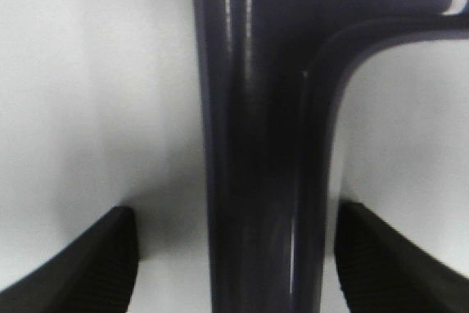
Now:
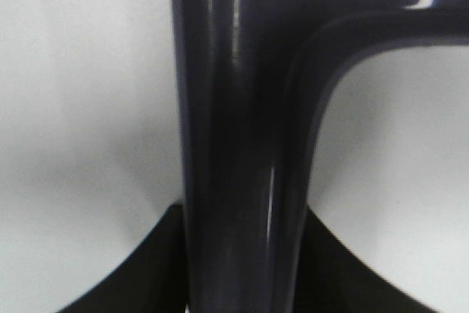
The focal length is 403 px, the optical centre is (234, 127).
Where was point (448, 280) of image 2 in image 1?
out of view
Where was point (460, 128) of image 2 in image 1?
out of view
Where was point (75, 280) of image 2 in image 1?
[165, 308]
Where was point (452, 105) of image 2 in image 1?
out of view
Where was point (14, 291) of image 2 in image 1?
out of view
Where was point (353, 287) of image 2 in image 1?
on the gripper
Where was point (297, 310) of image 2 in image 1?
on the gripper
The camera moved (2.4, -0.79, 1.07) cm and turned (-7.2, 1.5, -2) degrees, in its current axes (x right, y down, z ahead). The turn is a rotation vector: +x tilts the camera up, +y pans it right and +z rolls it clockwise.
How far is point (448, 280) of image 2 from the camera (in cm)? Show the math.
Same point in image 1: out of view, so can't triangulate
Depth by eye ≈ 14.7 cm
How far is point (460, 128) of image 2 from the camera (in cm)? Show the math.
Same point in image 1: out of view, so can't triangulate
Depth by eye ≈ 11.6 cm
